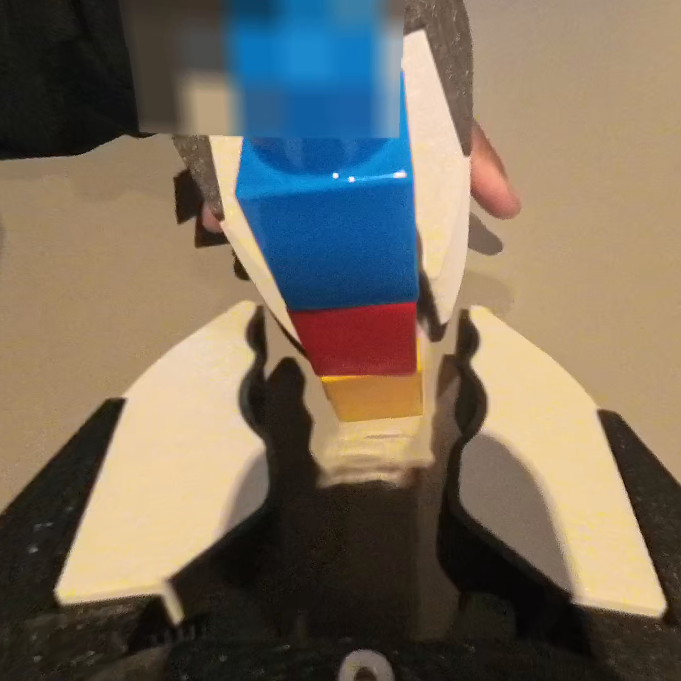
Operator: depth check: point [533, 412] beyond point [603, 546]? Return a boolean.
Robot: True
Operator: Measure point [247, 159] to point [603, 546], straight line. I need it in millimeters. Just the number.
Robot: 85
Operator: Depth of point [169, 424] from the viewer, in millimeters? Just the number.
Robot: 85
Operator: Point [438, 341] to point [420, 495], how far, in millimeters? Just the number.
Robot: 60
